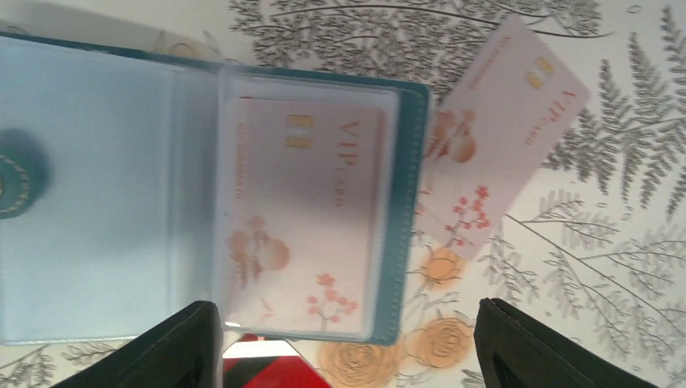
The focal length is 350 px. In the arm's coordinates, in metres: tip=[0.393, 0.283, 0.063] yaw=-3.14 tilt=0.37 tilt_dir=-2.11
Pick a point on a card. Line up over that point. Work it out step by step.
Card: pixel (508, 111)
Going straight down, the gripper lands at: (331, 269)
Gap right in the image ≈ 0.078 m
Gap up in the image ≈ 0.063 m
Image right, in the arm's axes = (cos(yaw), sin(yaw)) = (cos(-3.14), sin(-3.14)) = (-1.000, -0.002)
Image up, in the arm's axes = (-sin(yaw), cos(yaw)) = (0.002, -1.000)
Move = gap right × image right + gap up × image up = 0.078 × (-1.000, -0.002) + 0.063 × (0.002, -1.000) = (-0.078, -0.063) m
New position = tip + move = (0.393, 0.283) + (-0.078, -0.063) = (0.315, 0.220) m
Length of the move = √((-0.078)² + (-0.063)²) = 0.100 m
Already lined up (within 0.02 m)? 0.100 ≥ 0.02, so no
